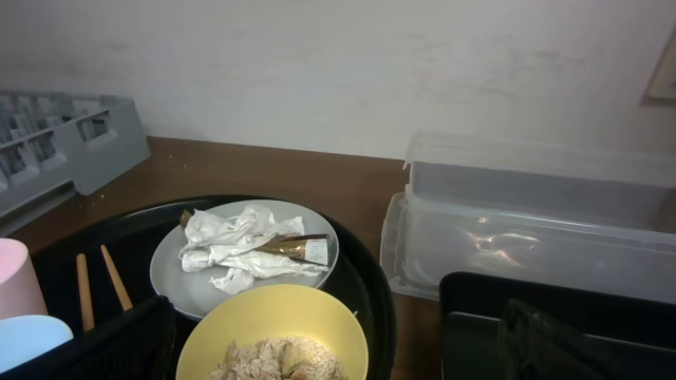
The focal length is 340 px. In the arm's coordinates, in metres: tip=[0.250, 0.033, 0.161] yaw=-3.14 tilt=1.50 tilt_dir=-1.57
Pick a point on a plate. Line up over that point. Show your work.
Plate: pixel (193, 296)
Going straight down, the gripper lands: below the picture
Error right in the picture ≈ -0.133 m
Error up in the picture ≈ 0.169 m
Picture right, in the arm's axes = (cos(yaw), sin(yaw)) = (cos(-3.14), sin(-3.14)) = (-1.000, -0.002)
Picture up, in the arm's axes = (-sin(yaw), cos(yaw)) = (0.002, -1.000)
Move = error right × picture right + error up × picture up = -0.133 × (-1.000, -0.002) + 0.169 × (0.002, -1.000) = (0.133, -0.169) m
Target = tip + move = (0.250, 0.033) + (0.133, -0.169) = (0.383, -0.136) m
Distance to move = √(0.133² + (-0.169)²) = 0.215 m
Lined up before moving (within 0.02 m)? 0.215 ≥ 0.02, so no
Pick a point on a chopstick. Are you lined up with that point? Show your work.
Chopstick: pixel (120, 290)
Going straight down, the gripper lands: below the picture
Error right in the picture ≈ -0.204 m
Error up in the picture ≈ 0.172 m
Picture right, in the arm's axes = (cos(yaw), sin(yaw)) = (cos(-3.14), sin(-3.14)) = (-1.000, -0.002)
Picture up, in the arm's axes = (-sin(yaw), cos(yaw)) = (0.002, -1.000)
Move = error right × picture right + error up × picture up = -0.204 × (-1.000, -0.002) + 0.172 × (0.002, -1.000) = (0.204, -0.172) m
Target = tip + move = (0.250, 0.033) + (0.204, -0.172) = (0.454, -0.139) m
Distance to move = √(0.204² + (-0.172)²) = 0.267 m
Lined up (within 0.02 m)? 0.267 ≥ 0.02, so no
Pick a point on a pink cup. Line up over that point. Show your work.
Pink cup: pixel (22, 301)
Going straight down, the gripper lands: below the picture
Error right in the picture ≈ -0.221 m
Error up in the picture ≈ 0.106 m
Picture right, in the arm's axes = (cos(yaw), sin(yaw)) = (cos(-3.14), sin(-3.14)) = (-1.000, -0.002)
Picture up, in the arm's axes = (-sin(yaw), cos(yaw)) = (0.002, -1.000)
Move = error right × picture right + error up × picture up = -0.221 × (-1.000, -0.002) + 0.106 × (0.002, -1.000) = (0.221, -0.106) m
Target = tip + move = (0.250, 0.033) + (0.221, -0.106) = (0.471, -0.073) m
Distance to move = √(0.221² + (-0.106)²) = 0.245 m
Lined up before moving (within 0.02 m)? 0.245 ≥ 0.02, so no
